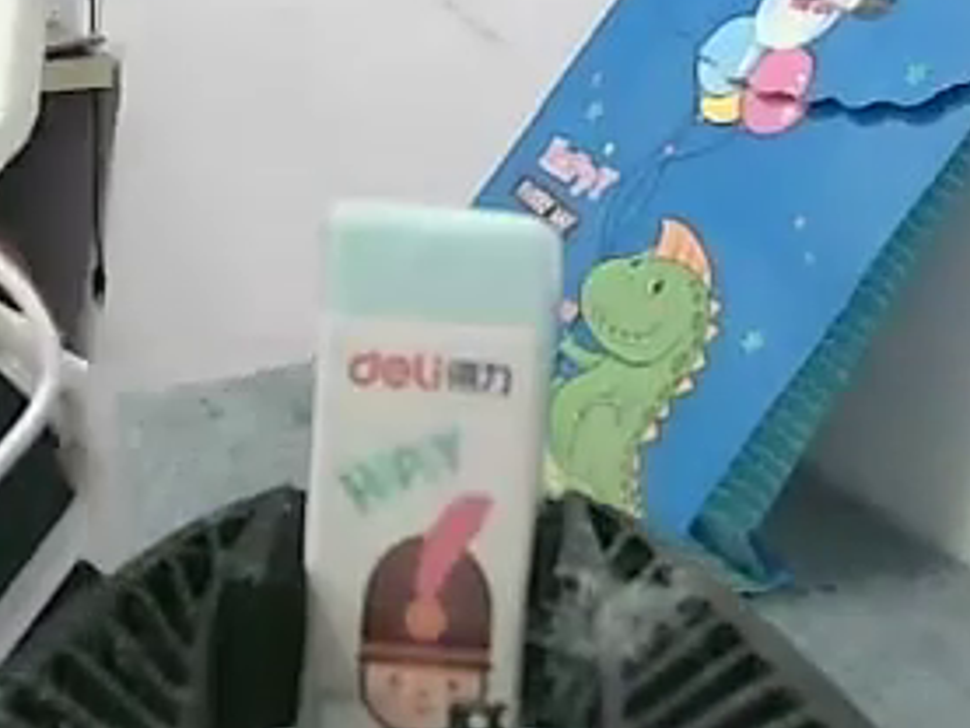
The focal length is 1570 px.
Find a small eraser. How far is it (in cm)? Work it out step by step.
Location: (435, 344)
Opposite edges: (308, 631), (518, 646)
Size in the image = sqrt((518 - 308)**2 + (646 - 631)**2) = 211 px
True size ~ 1.6 cm
Depth = focal length * true size / size in the image = 1570 * 1.6 / 211 = 11.9 cm
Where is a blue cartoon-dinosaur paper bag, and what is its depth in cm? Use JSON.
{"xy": [747, 145], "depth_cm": 57.6}
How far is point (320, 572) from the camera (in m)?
0.120
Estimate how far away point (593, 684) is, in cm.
11.0
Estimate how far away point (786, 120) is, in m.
0.569
